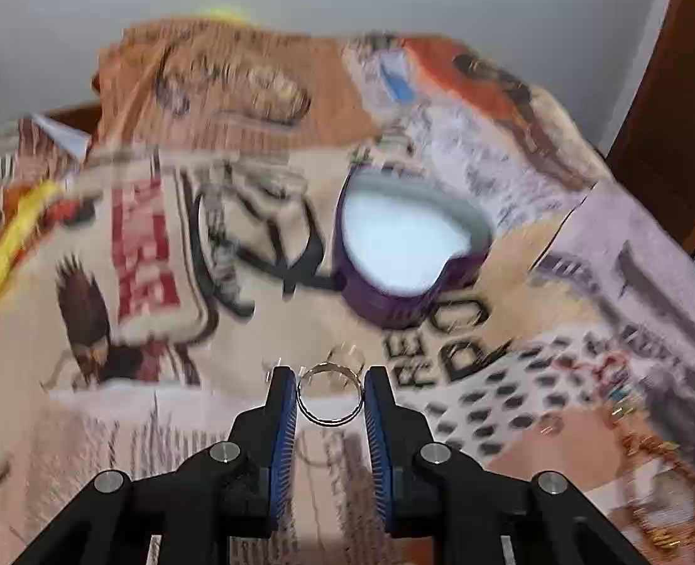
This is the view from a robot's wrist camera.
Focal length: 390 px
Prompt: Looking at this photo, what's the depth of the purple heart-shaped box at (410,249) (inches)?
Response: 8.9

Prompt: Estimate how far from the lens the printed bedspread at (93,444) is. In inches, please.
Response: 5.3

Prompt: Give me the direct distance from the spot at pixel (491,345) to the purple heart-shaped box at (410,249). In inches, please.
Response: 2.9

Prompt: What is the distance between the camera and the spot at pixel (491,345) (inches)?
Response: 7.9

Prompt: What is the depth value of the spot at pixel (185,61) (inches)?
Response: 15.7

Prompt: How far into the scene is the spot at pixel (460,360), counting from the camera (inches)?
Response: 8.0

